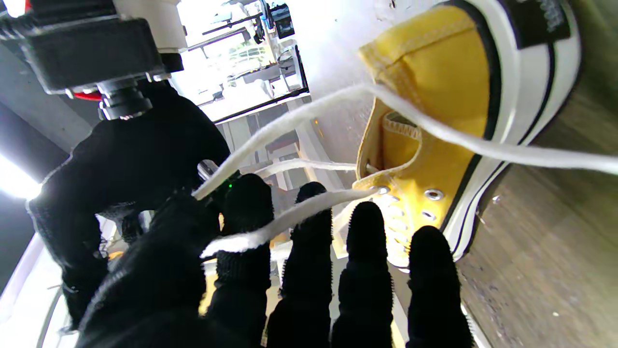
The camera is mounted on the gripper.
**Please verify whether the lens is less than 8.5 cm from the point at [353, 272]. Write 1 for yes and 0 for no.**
0

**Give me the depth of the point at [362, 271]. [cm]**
10.9 cm.

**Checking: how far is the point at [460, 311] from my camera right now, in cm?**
Somewhere near 9.7 cm.

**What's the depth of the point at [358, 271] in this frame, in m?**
It's roughly 0.109 m from the lens.

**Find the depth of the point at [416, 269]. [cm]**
That's 10.6 cm.

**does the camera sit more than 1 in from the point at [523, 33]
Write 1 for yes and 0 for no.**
1

